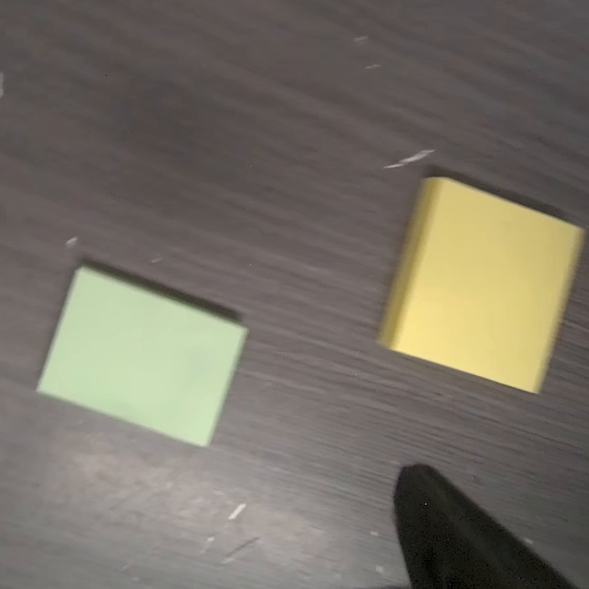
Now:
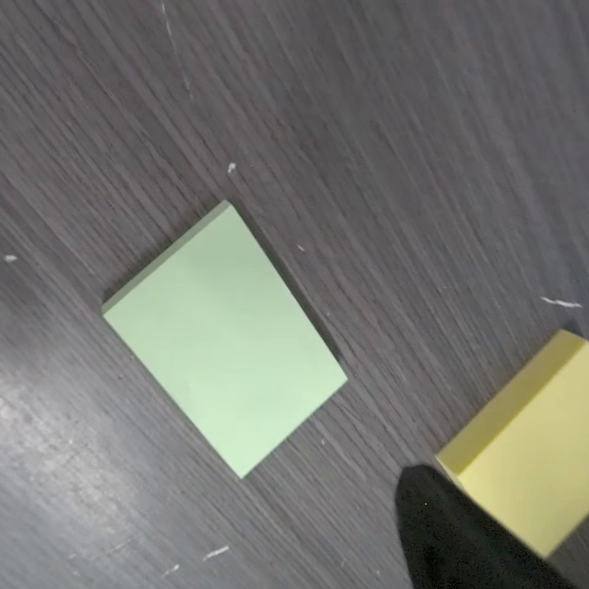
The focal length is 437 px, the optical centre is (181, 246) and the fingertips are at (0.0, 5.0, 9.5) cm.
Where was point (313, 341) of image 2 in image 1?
[198, 318]
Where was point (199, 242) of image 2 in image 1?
[75, 301]
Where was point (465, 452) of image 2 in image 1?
[393, 322]
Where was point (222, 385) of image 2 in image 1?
[147, 383]
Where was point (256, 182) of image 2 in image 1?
[95, 239]
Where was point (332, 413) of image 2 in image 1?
[259, 358]
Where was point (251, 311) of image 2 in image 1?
[137, 326]
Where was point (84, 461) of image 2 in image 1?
[92, 493]
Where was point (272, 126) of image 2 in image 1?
[82, 198]
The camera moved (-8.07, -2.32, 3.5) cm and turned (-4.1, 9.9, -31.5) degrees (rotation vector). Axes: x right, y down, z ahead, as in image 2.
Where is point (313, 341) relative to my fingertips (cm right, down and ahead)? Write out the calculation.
Match in image 1: (198, 318)
Lens distortion: small
Corrected for the turn = (198, 318) rotated by (4.1, -9.9, 31.5) degrees = (94, 266)
Shift in x = 94 − 313 = -219 px
Pixels from centre = 94 − 181 = -87 px
Depth = (focal length × move right − pixels from centre × move ahead) ÷ shift = (437 × (-8.07) − (-87) × 3.5) ÷ (-219) = (-3526.59 − (-304.5)) ÷ (-219) = -3222.09 ÷ (-219) = 14.7 cm
Right of the camera ≈ 4.4 cm
Down from the camera ≈ 3.0 cm
Offset = (right, down, depth) − fingertips = (4.4, 3.0, 14.7) − (0.0, 5.0, 9.5) = (4.4, -2.0, 5.2) cm
Is that point where the fingertips would close? no
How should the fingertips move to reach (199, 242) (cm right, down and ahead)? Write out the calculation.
Match in image 1: (75, 301)
Lens distortion: small
Corrected for the turn = (75, 301) rotated by (4.1, -9.9, 31.5) degrees = (-11, 185)
Shift in x = -11 − 199 = -210 px
Pixels from centre = -11 − 181 = -192 px
Depth = (focal length × move right − pixels from centre × move ahead) ÷ shift = (437 × (-8.07) − (-192) × 3.5) ÷ (-210) = (-3526.59 − (-672)) ÷ (-210) = -2854.59 ÷ (-210) = 13.6 cm
Right of the camera = (x − centre x) × depth ÷ focal length = (199 − 181) × 13.6 ÷ 437 = 0.6 cm
Down from the camera = (y − centre y) × depth ÷ focal length = (242 − 246) × 13.6 ÷ 437 = -0.1 cm
Offset = (right, down, depth) − fingertips = (0.6, -0.1, 13.6) − (0.0, 5.0, 9.5) = (0.6, -5.1, 4.1) cm
Is that point where the fingertips would close? no
